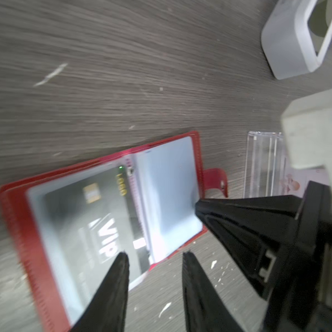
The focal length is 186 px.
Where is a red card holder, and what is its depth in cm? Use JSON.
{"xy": [17, 209], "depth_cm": 10.5}
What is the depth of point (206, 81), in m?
0.187
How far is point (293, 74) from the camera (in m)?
0.247
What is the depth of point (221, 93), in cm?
20.2
